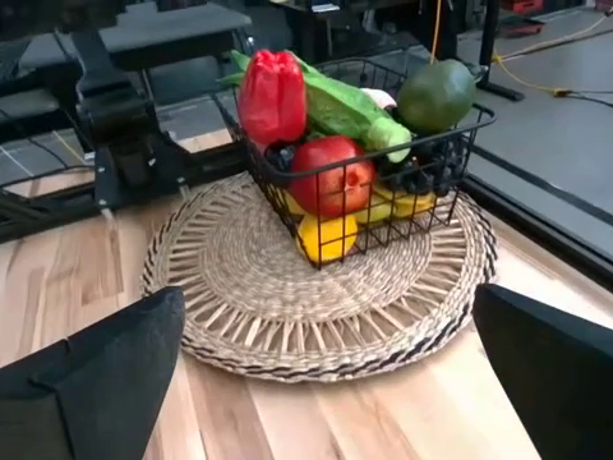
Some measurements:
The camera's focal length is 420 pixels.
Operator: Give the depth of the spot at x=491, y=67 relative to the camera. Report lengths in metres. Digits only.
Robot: 3.03
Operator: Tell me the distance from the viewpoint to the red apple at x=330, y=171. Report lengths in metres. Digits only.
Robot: 0.36
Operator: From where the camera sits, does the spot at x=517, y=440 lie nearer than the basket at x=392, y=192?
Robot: yes
